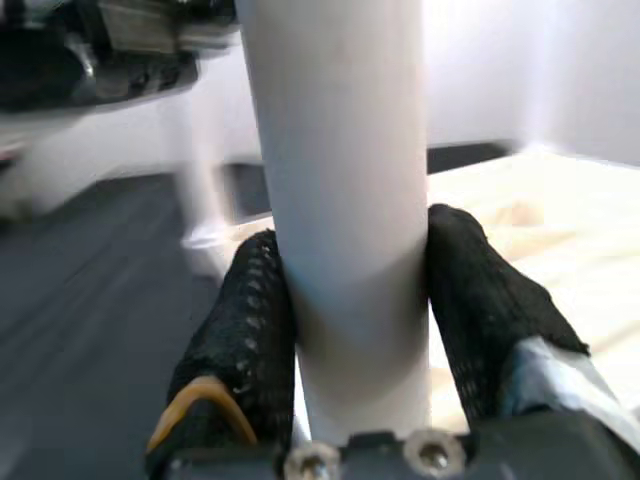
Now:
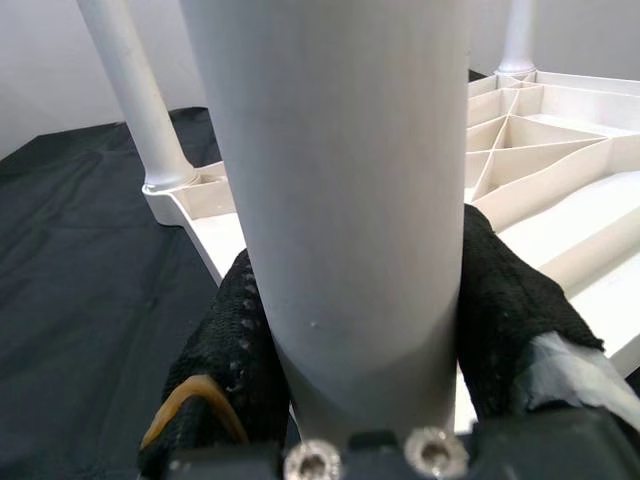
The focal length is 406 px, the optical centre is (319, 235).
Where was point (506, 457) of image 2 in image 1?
on the gripper
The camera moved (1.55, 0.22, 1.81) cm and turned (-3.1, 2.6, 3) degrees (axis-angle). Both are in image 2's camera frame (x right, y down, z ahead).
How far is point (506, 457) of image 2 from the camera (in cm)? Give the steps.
Match in image 1: it moves with the camera, so can't triangulate
Depth by eye: about 5.4 cm
